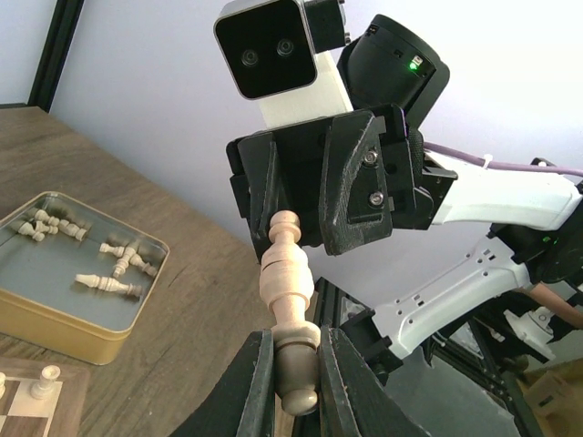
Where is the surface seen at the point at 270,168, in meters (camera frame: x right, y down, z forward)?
(-0.011, -0.023, 0.159)

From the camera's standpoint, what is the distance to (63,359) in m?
0.376

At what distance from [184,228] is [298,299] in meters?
0.618

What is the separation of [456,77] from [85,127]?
777 millimetres

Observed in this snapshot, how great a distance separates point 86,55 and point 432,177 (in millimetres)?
764

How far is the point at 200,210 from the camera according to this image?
815mm

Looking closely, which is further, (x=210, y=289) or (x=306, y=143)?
(x=210, y=289)

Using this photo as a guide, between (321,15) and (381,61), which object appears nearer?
(321,15)

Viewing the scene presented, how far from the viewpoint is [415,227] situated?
310 millimetres

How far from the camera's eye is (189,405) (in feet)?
1.359

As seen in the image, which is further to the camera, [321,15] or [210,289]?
[210,289]

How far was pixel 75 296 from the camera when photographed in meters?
0.438

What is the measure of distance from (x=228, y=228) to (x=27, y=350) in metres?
0.488

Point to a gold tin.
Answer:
[73, 314]

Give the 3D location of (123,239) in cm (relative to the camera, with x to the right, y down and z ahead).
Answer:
(-25.4, 2.7, 52.5)

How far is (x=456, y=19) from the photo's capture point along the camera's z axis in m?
0.612

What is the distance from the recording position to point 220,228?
75.6cm

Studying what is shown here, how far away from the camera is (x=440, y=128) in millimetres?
679
